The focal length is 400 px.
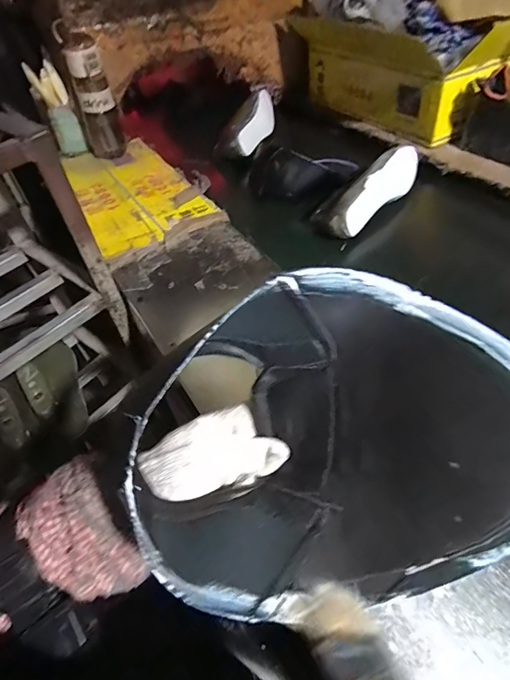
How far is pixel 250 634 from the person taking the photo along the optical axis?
465 mm

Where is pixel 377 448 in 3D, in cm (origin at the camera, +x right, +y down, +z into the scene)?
(7.7, 6.9, 25.5)

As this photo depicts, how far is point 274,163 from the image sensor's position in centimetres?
74.2

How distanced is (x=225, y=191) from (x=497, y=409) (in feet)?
2.965

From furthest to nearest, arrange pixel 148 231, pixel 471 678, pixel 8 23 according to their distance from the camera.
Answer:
pixel 8 23, pixel 148 231, pixel 471 678

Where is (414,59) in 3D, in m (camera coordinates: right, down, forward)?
(0.314, -0.554, 0.795)

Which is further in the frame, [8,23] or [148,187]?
[8,23]

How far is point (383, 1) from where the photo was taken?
0.753 metres

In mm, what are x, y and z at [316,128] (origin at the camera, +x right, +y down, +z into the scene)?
(158, -546, 1038)

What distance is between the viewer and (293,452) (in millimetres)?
289

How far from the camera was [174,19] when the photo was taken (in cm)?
85.9

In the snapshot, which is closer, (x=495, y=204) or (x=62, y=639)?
(x=62, y=639)

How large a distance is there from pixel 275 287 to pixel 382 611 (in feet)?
0.877

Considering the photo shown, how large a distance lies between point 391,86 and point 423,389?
0.873m

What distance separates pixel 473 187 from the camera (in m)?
0.743

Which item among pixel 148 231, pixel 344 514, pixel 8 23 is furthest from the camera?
pixel 8 23

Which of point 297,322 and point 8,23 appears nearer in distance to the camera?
point 297,322

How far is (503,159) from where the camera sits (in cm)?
75.5

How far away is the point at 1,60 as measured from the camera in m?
1.030

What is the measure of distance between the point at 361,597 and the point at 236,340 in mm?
176

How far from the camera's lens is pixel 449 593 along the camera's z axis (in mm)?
318

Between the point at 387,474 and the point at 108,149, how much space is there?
3.299 ft

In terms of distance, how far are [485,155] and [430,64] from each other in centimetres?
20.3
